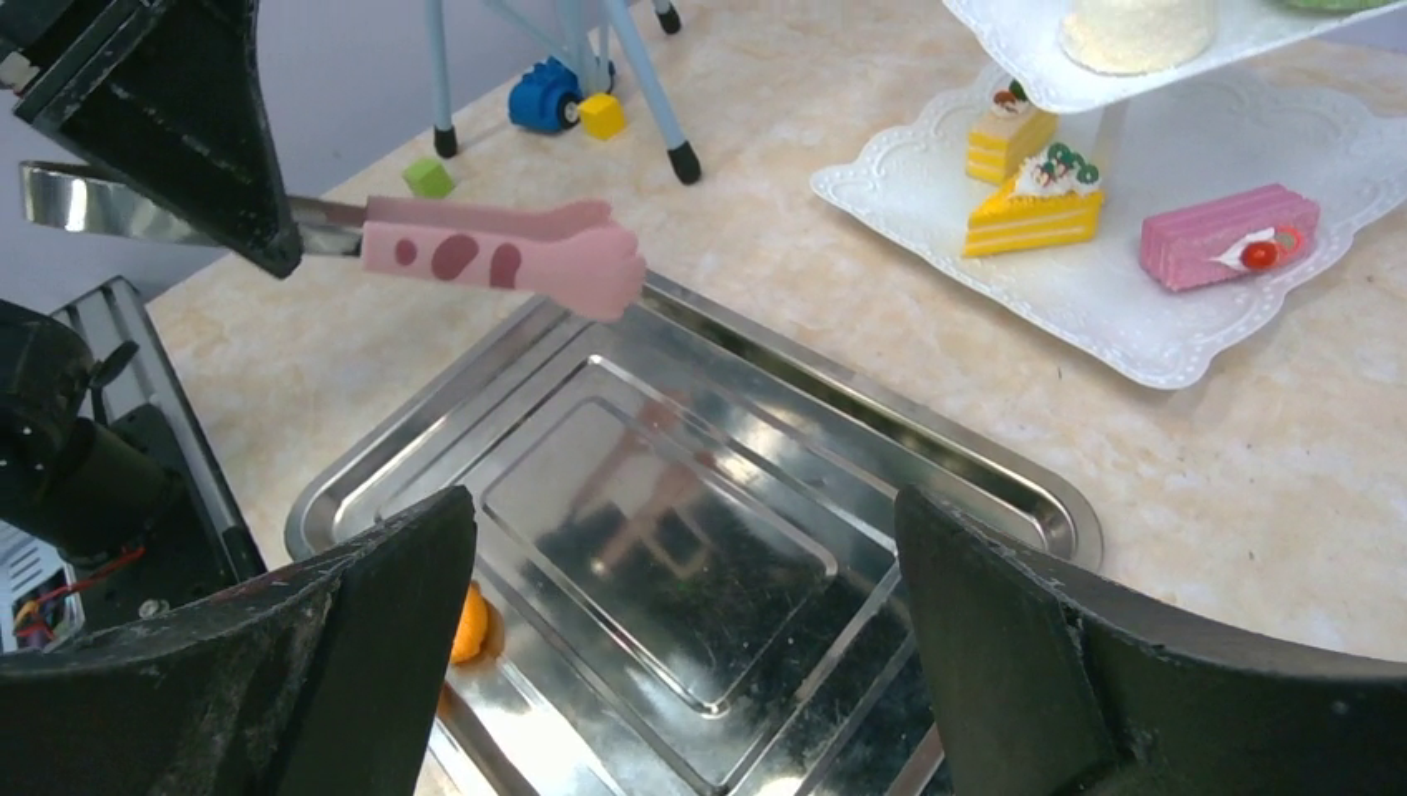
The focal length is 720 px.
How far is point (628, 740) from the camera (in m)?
0.291
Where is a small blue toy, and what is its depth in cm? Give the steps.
Position in the image: (545, 101)
Edge pixels: (527, 128), (573, 71)
Apparent size = √((573 − 527)² + (128 − 71)²) = 73 px
True size ≈ 6.0 cm
Depth = focal length × true size / apparent size = 720 × 6.0 / 73 = 59.2 cm
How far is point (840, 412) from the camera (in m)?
0.367
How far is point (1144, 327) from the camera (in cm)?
35.4
